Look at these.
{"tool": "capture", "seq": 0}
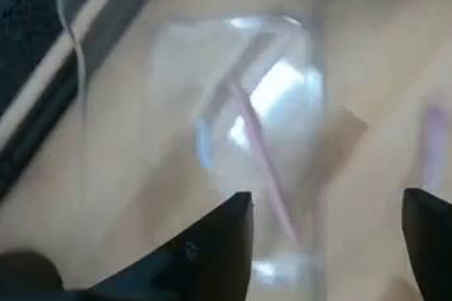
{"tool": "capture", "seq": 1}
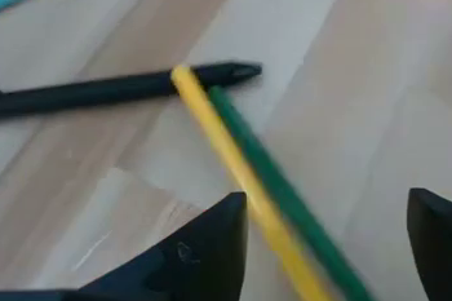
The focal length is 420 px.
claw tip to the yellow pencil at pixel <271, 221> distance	37 mm.
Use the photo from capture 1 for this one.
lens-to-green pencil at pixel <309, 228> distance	144 mm.
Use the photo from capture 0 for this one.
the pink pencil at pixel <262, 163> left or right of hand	Left.
